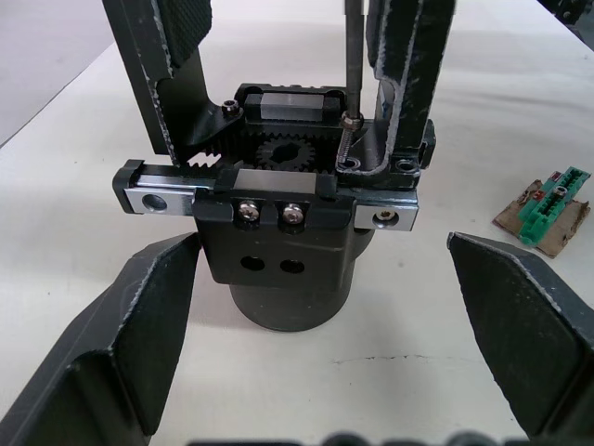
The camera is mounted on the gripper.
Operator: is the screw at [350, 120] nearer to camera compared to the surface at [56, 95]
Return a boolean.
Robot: true
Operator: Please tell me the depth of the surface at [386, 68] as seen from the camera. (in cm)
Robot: 6.7
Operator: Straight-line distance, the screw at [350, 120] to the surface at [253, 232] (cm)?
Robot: 4.0
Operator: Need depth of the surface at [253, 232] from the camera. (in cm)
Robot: 8.0
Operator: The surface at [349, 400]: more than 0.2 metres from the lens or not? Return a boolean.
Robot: false
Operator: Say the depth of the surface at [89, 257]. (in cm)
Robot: 15.3
